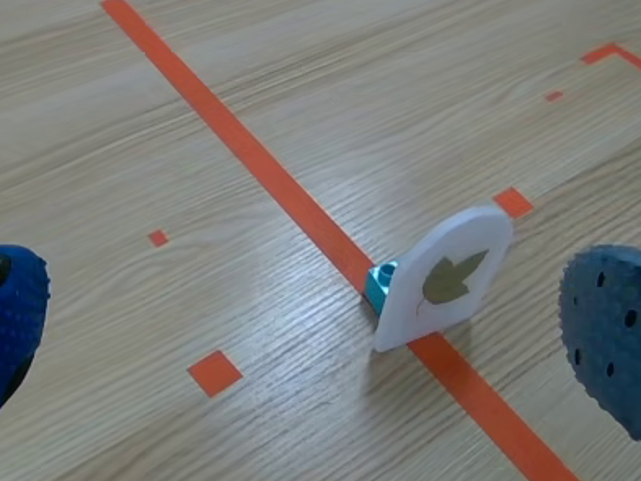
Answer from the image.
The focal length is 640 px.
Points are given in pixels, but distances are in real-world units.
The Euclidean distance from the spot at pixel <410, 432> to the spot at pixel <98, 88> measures 12.0 inches.
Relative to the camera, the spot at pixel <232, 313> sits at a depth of 13.2 inches.
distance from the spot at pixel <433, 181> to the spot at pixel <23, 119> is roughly 10.6 inches
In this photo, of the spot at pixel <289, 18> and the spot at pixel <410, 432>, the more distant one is the spot at pixel <289, 18>.
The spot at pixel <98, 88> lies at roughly 17.0 inches from the camera.
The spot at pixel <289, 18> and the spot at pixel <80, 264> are 10.9 inches apart.
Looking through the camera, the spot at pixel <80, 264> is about 13.5 inches away.
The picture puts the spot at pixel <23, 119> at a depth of 16.0 inches.
